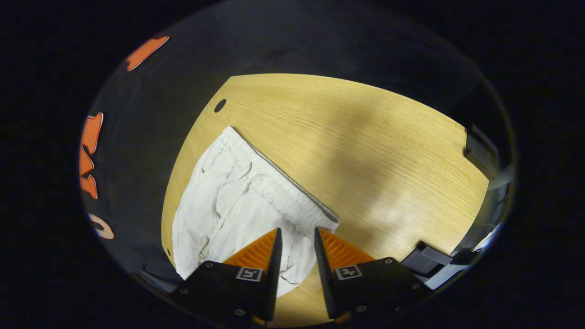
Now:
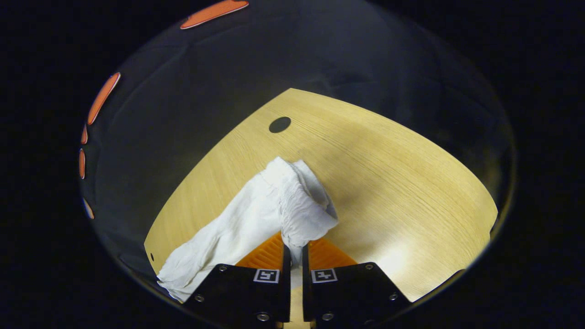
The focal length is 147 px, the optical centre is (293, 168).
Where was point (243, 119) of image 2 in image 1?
[201, 113]
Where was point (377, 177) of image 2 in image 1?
[274, 117]
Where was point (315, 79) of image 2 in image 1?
[249, 63]
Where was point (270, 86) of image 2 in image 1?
[212, 82]
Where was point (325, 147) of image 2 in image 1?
[244, 111]
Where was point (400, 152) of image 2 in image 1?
[294, 94]
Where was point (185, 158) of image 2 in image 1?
[169, 154]
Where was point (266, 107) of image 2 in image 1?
[215, 97]
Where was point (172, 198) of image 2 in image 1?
[168, 189]
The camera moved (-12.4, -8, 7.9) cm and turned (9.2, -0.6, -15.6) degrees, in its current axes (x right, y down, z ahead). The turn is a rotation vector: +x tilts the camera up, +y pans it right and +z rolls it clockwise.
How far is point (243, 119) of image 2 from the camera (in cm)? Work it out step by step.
Match in image 1: (201, 113)
Lens distortion: too large to triangulate
Estimated depth ≈ 39.7 cm
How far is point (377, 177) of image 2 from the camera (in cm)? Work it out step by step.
Match in image 1: (274, 117)
Lens distortion: too large to triangulate
Estimated depth ≈ 17.7 cm
